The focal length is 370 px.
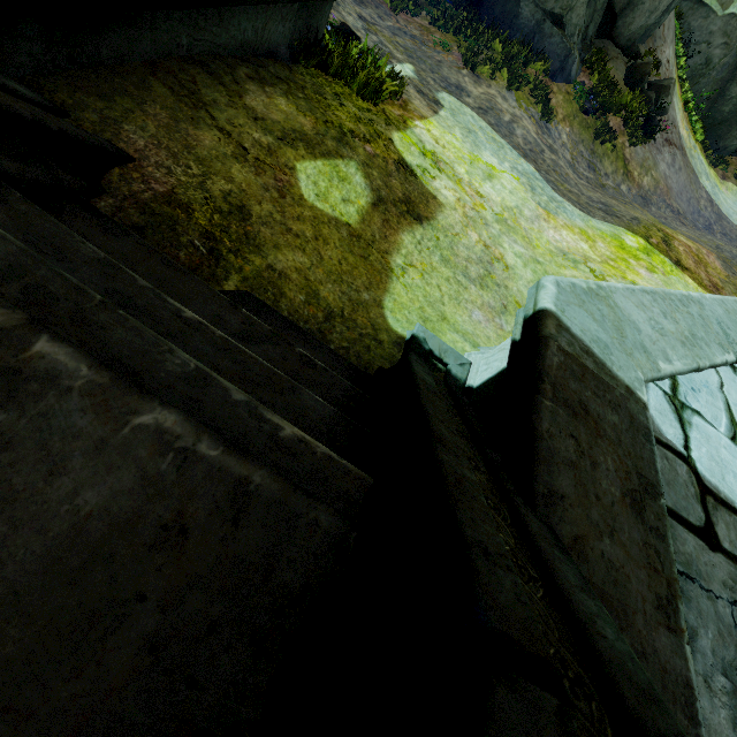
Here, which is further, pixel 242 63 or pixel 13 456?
pixel 242 63

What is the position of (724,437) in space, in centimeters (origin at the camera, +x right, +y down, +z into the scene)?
(210, 40, 217)

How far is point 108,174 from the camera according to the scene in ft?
6.07

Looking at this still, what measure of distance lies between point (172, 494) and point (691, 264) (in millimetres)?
10647

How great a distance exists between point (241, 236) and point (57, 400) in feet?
5.57

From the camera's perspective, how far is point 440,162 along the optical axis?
191 inches

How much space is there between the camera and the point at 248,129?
263 cm

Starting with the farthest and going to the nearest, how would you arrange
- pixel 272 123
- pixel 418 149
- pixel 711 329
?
1. pixel 418 149
2. pixel 711 329
3. pixel 272 123

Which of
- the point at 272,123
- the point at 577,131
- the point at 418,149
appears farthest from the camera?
the point at 577,131

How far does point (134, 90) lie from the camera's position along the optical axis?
7.18 feet

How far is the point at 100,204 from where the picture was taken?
1754 mm

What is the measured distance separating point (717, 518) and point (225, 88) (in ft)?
13.0

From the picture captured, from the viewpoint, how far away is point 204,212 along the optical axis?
2.09 meters

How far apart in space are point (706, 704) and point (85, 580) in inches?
69.1

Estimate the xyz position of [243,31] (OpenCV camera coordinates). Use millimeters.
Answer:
(-1003, -2705, 2959)

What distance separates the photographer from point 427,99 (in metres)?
6.39

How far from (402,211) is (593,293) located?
6.49 feet

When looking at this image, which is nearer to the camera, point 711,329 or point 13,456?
point 13,456

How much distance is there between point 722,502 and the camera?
180cm

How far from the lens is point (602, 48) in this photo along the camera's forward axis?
12414 millimetres

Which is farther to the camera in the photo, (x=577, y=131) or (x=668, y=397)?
(x=577, y=131)

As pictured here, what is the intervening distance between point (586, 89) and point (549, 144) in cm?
402

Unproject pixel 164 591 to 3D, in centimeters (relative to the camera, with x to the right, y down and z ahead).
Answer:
(-37, 40, 66)
